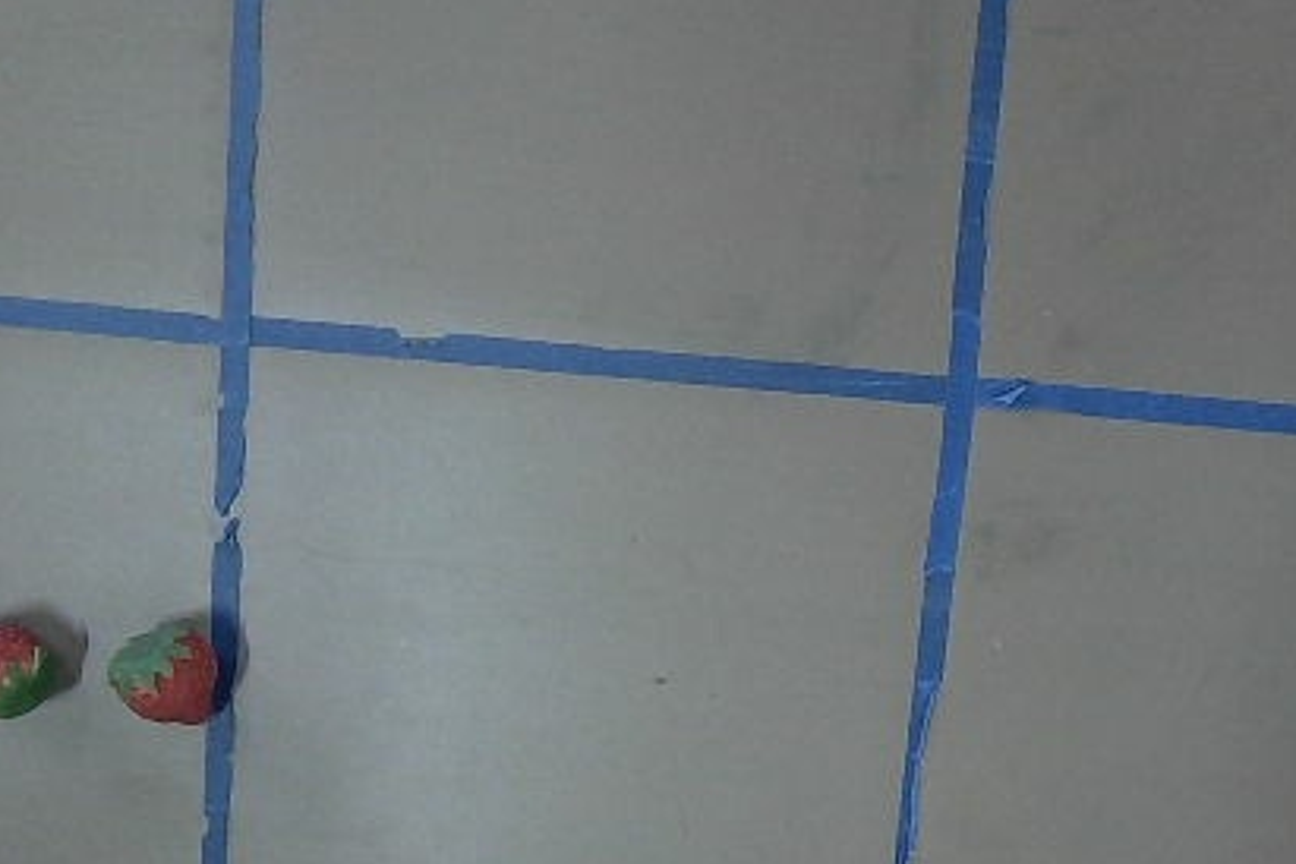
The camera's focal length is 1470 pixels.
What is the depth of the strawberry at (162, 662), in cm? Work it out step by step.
Physical size ≈ 3.1 cm
Opposite edges: (162, 625), (162, 720)
Size in the image = 720 − 625 = 95 px
Distance = focal length × physical size ÷ size in the image = 1470 × 3.1 ÷ 95 = 48.0 cm
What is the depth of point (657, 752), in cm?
51.1
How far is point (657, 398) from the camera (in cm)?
49.3
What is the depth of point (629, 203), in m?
0.484
